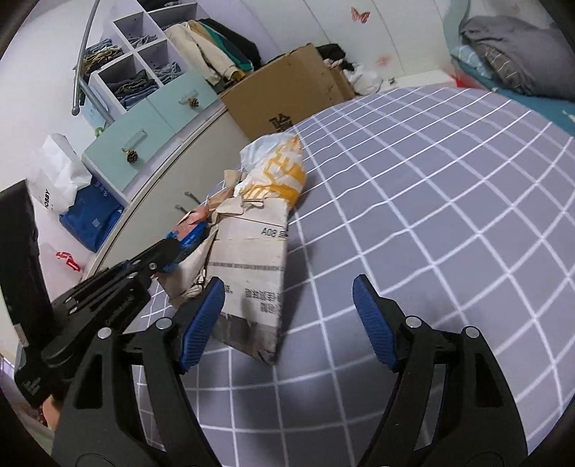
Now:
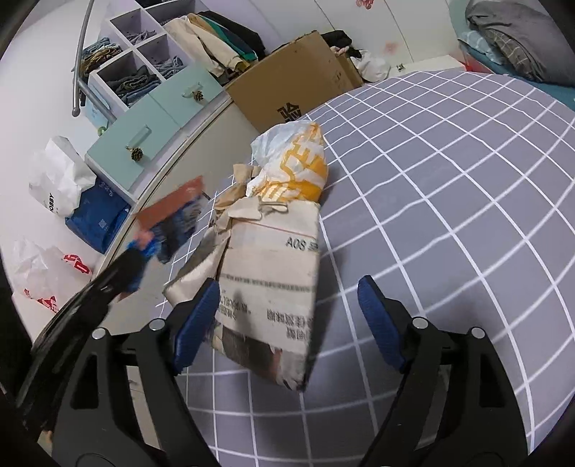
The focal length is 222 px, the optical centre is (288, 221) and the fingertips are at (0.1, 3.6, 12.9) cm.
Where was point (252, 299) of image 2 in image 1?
[233, 281]
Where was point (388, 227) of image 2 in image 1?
[354, 224]
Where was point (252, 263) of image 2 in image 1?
[234, 250]
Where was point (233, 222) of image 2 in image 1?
[220, 217]
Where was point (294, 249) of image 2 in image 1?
[267, 237]
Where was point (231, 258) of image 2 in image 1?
[218, 248]
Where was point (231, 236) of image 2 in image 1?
[218, 229]
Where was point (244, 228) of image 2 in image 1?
[229, 222]
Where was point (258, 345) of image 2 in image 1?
[238, 321]
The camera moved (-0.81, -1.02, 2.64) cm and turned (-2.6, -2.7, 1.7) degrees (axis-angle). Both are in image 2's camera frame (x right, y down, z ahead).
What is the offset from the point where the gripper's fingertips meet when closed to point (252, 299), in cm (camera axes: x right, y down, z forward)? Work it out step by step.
Match in image 1: (233, 281)
Lens distortion: small
Without the rotation = (233, 281) rotated by (2.6, 2.7, -1.7) degrees = (246, 271)
Disparity in y = 271 - 299 = -28 px
Pixels from centre = 271 - 221 = 50 px
Depth = (focal length * move down - pixels from centre * move ahead) / disparity = (222 * (-1.02) - 50 * 2.64) / (-28) = (-226.44 - 132) / (-28) = -358.44 / (-28) = 12.8 cm
Right of the camera ~ -2.2 cm
Down from the camera ~ 4.7 cm
Offset = (right, down, depth) - fingertips = (-2.2, 4.7, 12.8) - (0.1, 3.6, 12.9) = (-2.3, 1.1, -0.1) cm
Between the fingers? maybe
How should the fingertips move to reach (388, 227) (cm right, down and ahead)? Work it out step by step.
Match in image 1: (354, 224)
Lens distortion: too large to triangulate
Estimated depth ~ 13.5 cm
Right of the camera ~ 6.5 cm
Down from the camera ~ 0.4 cm
Offset = (right, down, depth) - fingertips = (6.5, 0.4, 13.5) - (0.1, 3.6, 12.9) = (6.4, -3.2, 0.6) cm
Between the fingers? no
